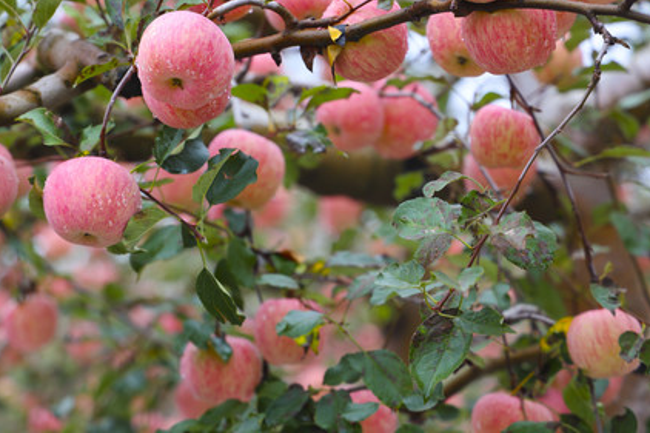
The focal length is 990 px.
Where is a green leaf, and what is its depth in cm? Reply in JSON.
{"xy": [438, 352], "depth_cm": 78.2}
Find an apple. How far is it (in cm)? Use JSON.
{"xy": [185, 60], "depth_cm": 78.7}
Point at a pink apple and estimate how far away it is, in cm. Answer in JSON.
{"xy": [91, 201], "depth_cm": 82.6}
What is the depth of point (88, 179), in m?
0.834
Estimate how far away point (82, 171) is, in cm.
83.8
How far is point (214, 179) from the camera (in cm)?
92.7
